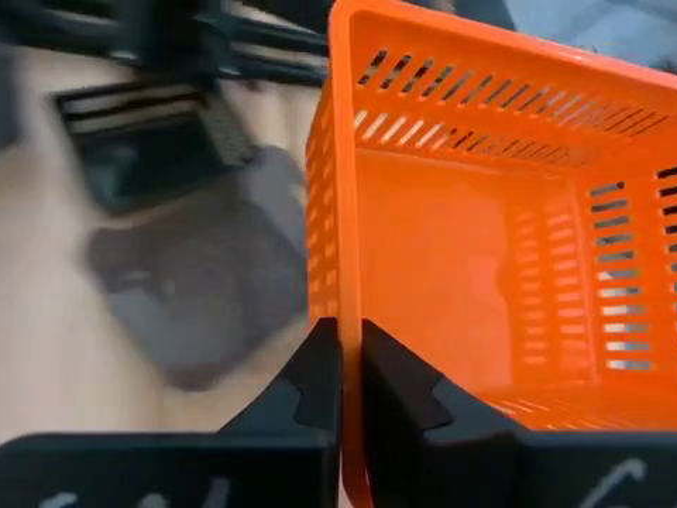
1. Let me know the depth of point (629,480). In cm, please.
3.8 centimetres
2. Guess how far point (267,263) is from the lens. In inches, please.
17.6 inches
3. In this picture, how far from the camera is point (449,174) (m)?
0.194 metres
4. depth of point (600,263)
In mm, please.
208 millimetres
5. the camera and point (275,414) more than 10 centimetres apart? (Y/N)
N
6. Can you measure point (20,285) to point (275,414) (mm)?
377 millimetres
